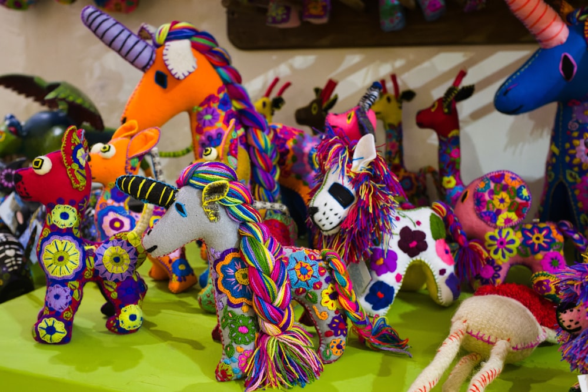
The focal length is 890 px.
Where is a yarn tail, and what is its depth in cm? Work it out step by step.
Location: (358, 315)
Edge pixels: (321, 253), (409, 355)
Size in the image = sqrt((409 - 321)^2 + (355 - 253)^2) = 135 px
Actual size ≈ 13.1 cm
Depth = focal length * actual size / size in the image = 890 * 13.1 / 135 = 86.4 cm
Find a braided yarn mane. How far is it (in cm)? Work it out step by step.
Location: (240, 104)
Edge pixels: (185, 23), (279, 197)
Size in the image = sqrt((279 - 185)^2 + (197 - 23)^2) = 198 px
Actual size ≈ 24.2 cm
Depth = focal length * actual size / size in the image = 890 * 24.2 / 198 = 108.8 cm
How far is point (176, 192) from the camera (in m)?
0.82
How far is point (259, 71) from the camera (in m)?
1.34
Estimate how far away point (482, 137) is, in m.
1.21
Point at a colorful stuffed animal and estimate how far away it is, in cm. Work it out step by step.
Location: (77, 253)
Edge pixels: (65, 131), (111, 331)
Size in the image = sqrt((111 - 65)^2 + (331 - 131)^2) = 205 px
Actual size ≈ 20.5 cm
Depth = focal length * actual size / size in the image = 890 * 20.5 / 205 = 89.0 cm
